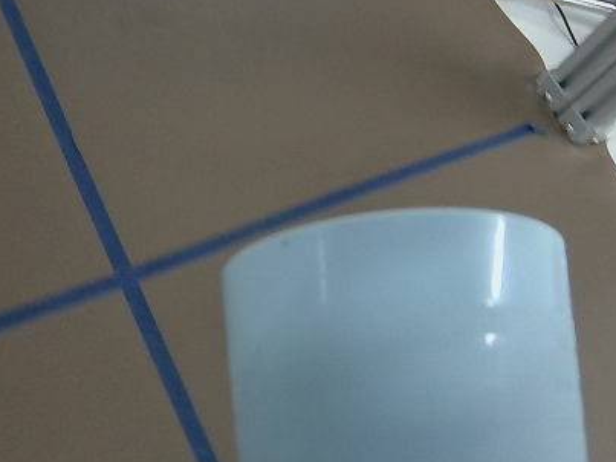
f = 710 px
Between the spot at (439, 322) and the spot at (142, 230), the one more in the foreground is the spot at (439, 322).
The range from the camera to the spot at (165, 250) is 43 centimetres.
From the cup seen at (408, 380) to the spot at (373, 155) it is 37 centimetres.
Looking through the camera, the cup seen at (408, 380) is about 15 centimetres away.
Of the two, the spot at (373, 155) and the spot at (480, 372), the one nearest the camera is the spot at (480, 372).
